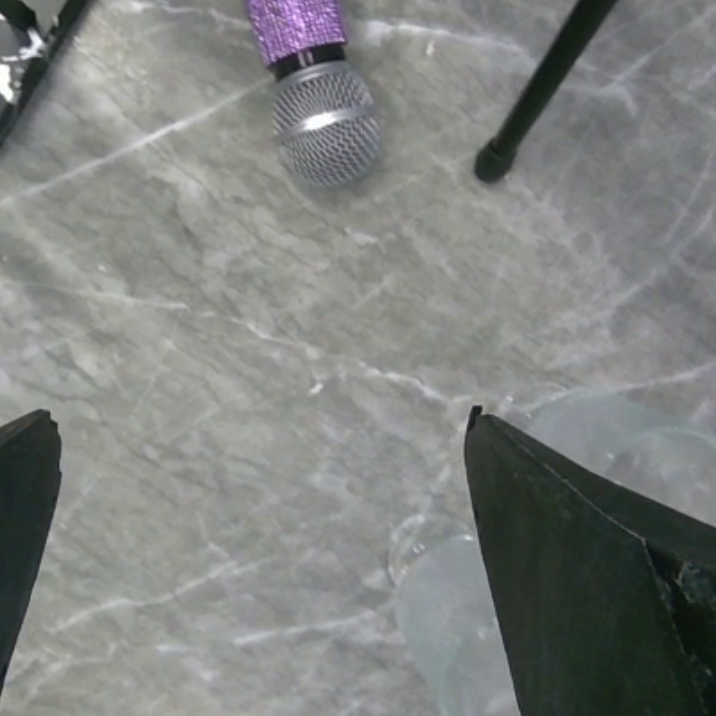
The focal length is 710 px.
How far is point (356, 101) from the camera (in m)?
0.318
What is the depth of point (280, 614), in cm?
40.8
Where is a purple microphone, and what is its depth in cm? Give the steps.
Pixel: (327, 124)
Edges: (263, 54), (345, 33)
Apparent size = √((345 − 263)² + (54 − 33)²) = 85 px
True size ≈ 3.8 cm
Distance = focal length × true size / apparent size = 710 × 3.8 / 85 = 31.7 cm
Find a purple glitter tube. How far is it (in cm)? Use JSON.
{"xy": [295, 13], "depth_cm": 31.4}
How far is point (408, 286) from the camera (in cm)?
38.3
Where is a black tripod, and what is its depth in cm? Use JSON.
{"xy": [585, 13], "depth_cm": 25.9}
